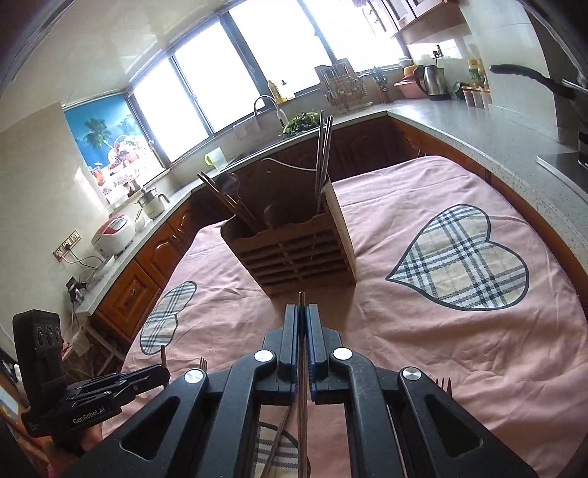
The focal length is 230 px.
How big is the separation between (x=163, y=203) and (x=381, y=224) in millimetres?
1492

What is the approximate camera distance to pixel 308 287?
0.324 metres

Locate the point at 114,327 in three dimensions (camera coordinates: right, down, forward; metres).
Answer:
(-0.878, 0.355, 0.764)

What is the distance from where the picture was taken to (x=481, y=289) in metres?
0.194

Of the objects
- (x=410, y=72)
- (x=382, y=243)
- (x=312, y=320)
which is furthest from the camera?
(x=410, y=72)

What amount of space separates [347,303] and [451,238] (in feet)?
0.582

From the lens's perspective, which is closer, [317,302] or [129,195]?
[317,302]

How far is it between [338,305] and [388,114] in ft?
3.775

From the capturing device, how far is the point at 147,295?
1014mm

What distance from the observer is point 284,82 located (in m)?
1.442

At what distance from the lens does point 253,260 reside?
0.304 metres

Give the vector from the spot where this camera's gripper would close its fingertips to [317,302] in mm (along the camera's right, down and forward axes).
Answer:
(24, 31, 174)

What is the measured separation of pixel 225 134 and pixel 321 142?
184.2 centimetres

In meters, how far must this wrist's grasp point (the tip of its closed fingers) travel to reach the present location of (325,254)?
0.157

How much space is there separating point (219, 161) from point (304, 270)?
1.703 metres

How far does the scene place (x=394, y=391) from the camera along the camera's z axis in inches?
2.41

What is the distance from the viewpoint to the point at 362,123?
42.61 inches

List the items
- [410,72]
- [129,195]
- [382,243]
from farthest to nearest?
[129,195], [410,72], [382,243]

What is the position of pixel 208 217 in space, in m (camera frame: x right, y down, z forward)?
(-0.682, -0.261, 1.610)

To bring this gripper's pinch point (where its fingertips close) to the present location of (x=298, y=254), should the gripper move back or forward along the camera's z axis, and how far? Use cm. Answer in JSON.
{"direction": "forward", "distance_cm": 15.5}

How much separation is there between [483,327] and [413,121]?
796 millimetres

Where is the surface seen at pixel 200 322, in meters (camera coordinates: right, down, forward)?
(-0.176, 0.126, 0.365)

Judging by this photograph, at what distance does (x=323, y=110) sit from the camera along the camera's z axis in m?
1.486

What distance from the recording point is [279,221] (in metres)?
0.273

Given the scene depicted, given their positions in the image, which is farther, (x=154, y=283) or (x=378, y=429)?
(x=154, y=283)

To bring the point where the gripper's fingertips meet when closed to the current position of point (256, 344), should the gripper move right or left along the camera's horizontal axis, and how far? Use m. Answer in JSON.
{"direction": "left", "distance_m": 0.059}

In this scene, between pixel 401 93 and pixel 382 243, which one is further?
pixel 401 93
